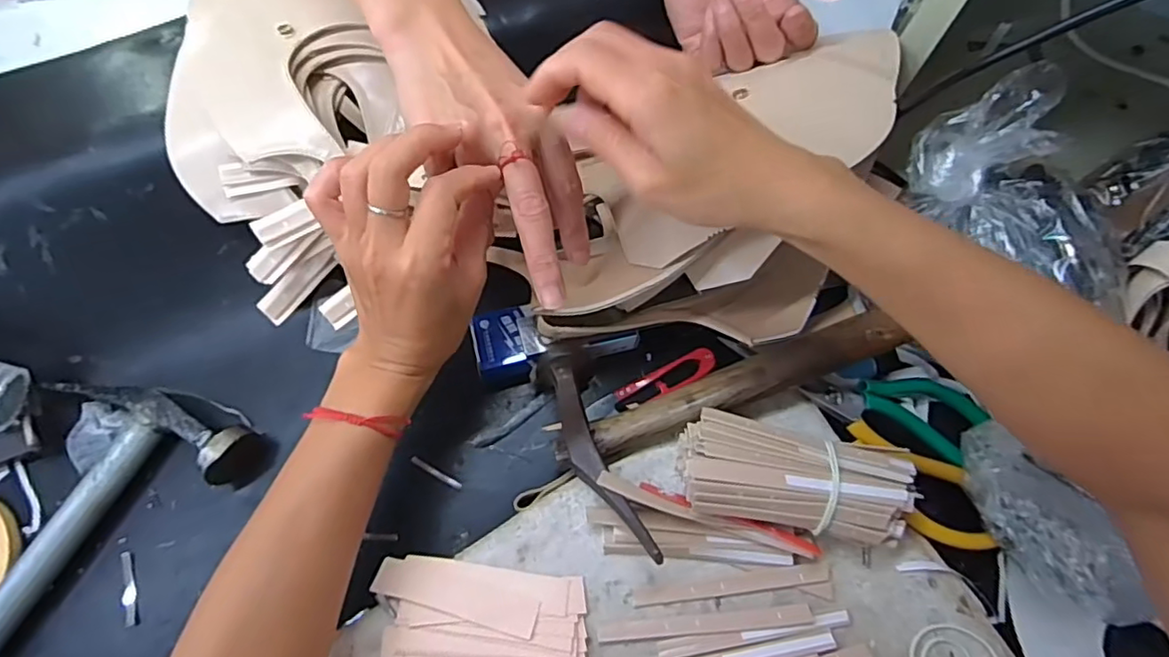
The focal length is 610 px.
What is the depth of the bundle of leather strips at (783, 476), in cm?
33.8
